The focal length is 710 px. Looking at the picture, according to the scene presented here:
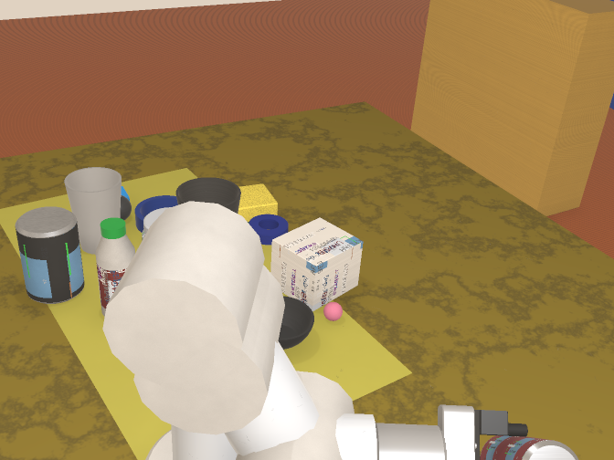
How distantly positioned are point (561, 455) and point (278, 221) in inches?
24.56

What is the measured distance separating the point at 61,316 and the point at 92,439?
0.22 meters

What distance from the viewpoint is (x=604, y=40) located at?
2676mm

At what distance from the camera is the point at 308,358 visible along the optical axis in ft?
2.90

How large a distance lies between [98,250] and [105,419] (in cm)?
21.1

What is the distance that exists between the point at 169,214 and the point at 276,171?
72.3 cm

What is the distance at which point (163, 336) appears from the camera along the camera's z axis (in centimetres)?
53.8

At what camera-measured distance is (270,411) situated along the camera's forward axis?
588 mm

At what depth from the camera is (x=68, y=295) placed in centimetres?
94.4

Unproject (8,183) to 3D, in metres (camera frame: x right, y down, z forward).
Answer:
(-0.502, -0.078, 1.210)

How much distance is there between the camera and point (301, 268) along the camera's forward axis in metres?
0.95

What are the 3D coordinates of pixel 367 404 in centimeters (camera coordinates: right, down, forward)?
(7.0, 20.2, 82.3)

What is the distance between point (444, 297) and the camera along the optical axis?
3.315 feet

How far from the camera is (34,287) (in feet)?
3.04

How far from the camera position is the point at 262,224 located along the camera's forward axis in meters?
1.13

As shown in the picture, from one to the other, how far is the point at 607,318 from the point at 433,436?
0.47m

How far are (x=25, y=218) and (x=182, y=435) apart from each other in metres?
0.43

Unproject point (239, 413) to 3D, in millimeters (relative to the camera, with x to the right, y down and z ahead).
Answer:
(-54, 148, 573)
